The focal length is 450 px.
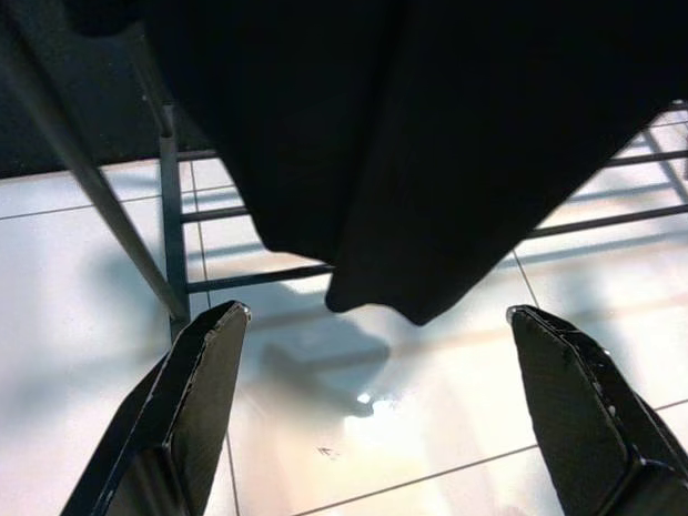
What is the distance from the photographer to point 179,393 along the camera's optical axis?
0.243 feet

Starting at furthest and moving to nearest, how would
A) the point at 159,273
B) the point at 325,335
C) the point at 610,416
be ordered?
the point at 325,335 → the point at 159,273 → the point at 610,416

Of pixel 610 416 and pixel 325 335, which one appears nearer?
pixel 610 416

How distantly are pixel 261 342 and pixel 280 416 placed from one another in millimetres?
117

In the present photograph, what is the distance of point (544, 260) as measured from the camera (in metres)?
0.845

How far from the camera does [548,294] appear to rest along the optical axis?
817mm

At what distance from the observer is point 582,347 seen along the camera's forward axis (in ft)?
0.280

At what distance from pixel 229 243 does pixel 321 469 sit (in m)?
0.386

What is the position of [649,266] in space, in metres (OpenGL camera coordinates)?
(0.590, -0.017, -0.853)

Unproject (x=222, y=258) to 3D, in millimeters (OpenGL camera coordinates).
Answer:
(-203, 0, -754)

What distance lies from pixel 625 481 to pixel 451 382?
2.281 ft

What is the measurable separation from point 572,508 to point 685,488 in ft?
0.070

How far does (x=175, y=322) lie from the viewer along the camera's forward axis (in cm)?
68.8

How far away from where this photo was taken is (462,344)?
758 mm

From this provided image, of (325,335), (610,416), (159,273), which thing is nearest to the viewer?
(610,416)

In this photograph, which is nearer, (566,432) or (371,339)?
(566,432)

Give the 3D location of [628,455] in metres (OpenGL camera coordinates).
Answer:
(0.043, -0.030, -0.066)

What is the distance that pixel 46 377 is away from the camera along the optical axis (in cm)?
64.0

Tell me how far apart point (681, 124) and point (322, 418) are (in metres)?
1.059

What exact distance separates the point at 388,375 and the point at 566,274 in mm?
399

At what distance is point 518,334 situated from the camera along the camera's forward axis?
0.360 feet

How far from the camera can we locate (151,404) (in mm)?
72
